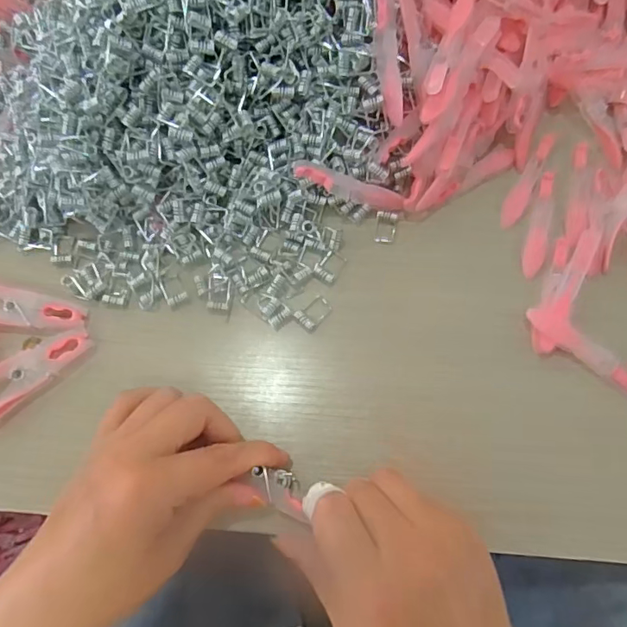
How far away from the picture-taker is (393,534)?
0.22 meters

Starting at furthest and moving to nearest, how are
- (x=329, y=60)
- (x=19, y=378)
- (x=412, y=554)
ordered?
(x=329, y=60), (x=19, y=378), (x=412, y=554)

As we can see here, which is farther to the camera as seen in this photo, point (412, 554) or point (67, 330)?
point (67, 330)

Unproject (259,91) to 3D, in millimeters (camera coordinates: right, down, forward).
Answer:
(-35, -143, 327)

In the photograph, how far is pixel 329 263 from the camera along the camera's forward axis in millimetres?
334

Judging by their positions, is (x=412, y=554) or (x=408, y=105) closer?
(x=412, y=554)

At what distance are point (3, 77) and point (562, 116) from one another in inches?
15.62

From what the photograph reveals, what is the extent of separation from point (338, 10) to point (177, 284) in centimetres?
20.1

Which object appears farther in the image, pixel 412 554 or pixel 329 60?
pixel 329 60

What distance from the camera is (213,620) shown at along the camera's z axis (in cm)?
42.7

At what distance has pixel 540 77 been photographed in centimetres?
34.5

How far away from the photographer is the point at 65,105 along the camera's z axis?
310mm

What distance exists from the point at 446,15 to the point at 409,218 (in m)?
0.13

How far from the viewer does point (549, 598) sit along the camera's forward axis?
1.140 ft

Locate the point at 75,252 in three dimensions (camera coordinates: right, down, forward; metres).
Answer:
(-0.157, -0.040, 0.335)

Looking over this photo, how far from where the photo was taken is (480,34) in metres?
0.32

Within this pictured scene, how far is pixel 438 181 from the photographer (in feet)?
1.08

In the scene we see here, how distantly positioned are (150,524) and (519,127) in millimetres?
331

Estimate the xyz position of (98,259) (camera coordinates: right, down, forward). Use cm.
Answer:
(-13.8, -3.5, 32.8)

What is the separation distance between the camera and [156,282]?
326mm

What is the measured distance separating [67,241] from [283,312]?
6.12 inches

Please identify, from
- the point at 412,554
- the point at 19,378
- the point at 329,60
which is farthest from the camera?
the point at 329,60

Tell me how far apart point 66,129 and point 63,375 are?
0.493ft
